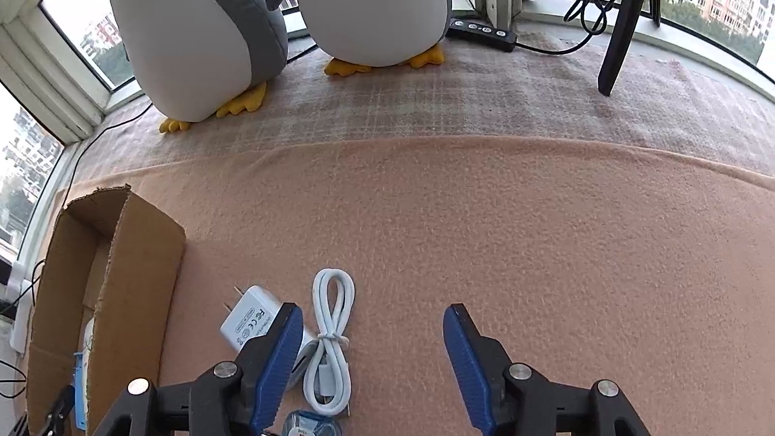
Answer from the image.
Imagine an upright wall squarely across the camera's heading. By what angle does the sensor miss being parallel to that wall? 60°
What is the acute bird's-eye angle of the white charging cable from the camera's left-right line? 88°
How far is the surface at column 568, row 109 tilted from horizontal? 0°
